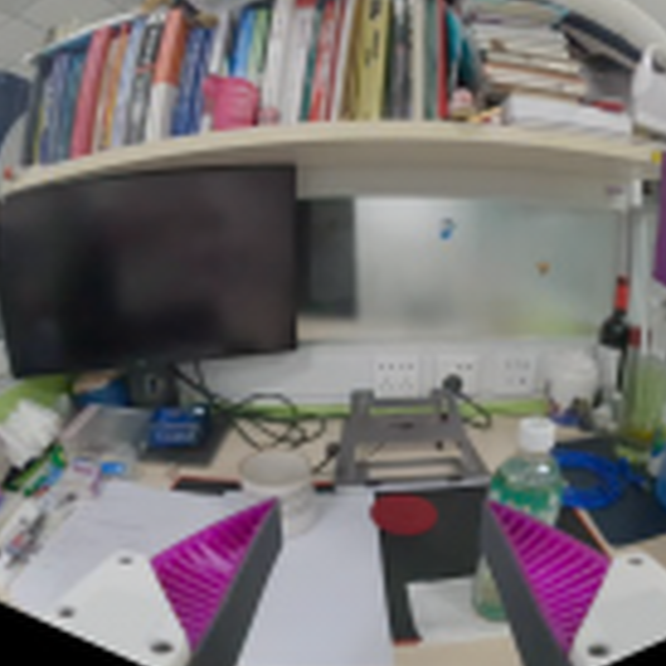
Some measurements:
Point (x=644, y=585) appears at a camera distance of 0.07m.
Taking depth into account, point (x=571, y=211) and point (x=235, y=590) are 0.83m apart.
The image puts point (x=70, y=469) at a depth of 0.55m.
